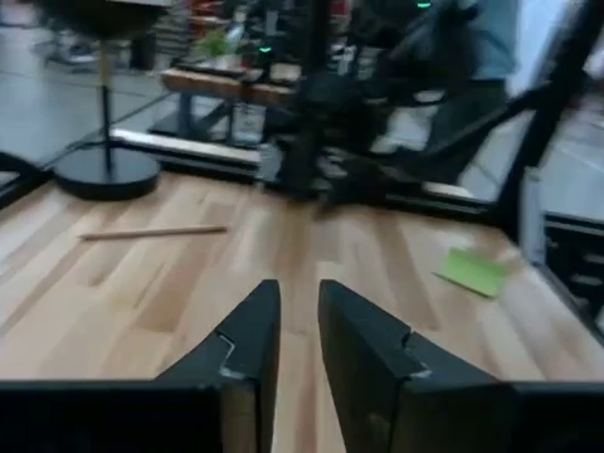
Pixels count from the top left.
Q: Are the camera and the point at (589, 33) separated by more than 0.3 m? (Y/N)
A: Y.
Q: Estimate how far from the lens the point at (52, 220) is.
A: 0.498 m.
Q: Say the depth of the point at (195, 71).
A: 1.689 m.
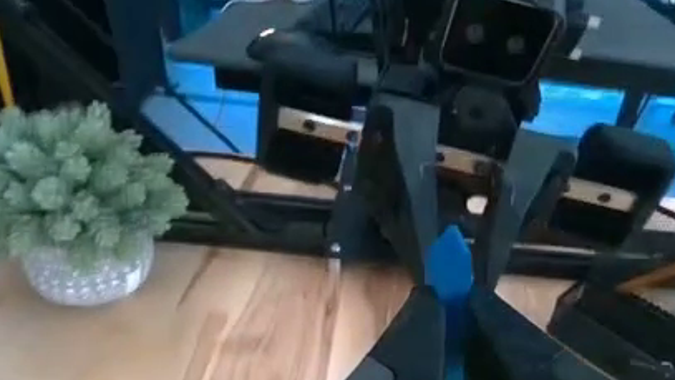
Q: Are the camera and the point at (68, 332) separated by more than 0.7 m? (Y/N)
A: N.
Q: Estimate how far from the lens the point at (279, 211) is.
A: 0.533 m.
Q: Say the depth of the point at (82, 347).
A: 0.409 m.
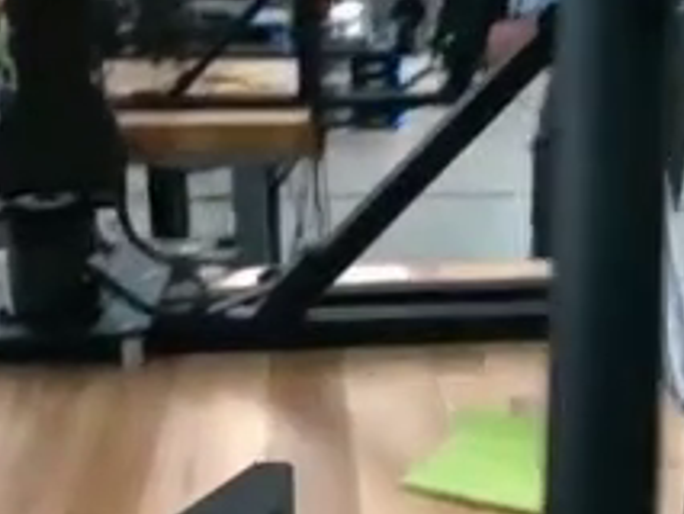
Q: Are the camera and the point at (130, 290) separated by more than 0.51 m? (Y/N)
A: Y.
Q: Estimate how far from the lens the point at (618, 168) is.
A: 0.087 m.
Q: Say the depth of the point at (621, 351).
A: 0.087 m.
